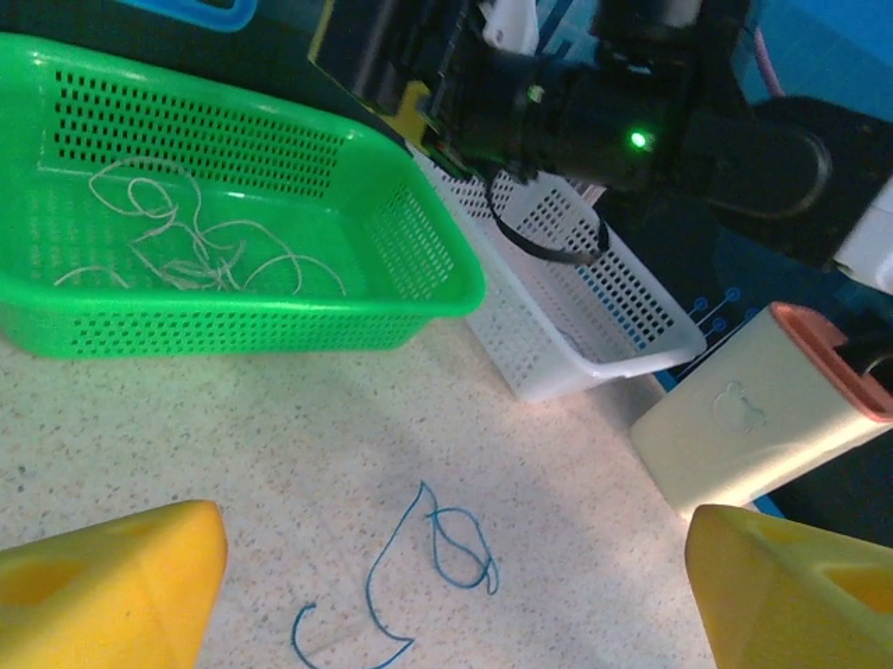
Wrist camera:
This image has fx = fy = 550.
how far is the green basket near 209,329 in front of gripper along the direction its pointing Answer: ~25.1 cm
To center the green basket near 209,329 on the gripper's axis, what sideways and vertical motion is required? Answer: 16.3 cm left, 8.8 cm down
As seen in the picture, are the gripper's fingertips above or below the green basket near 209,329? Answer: below
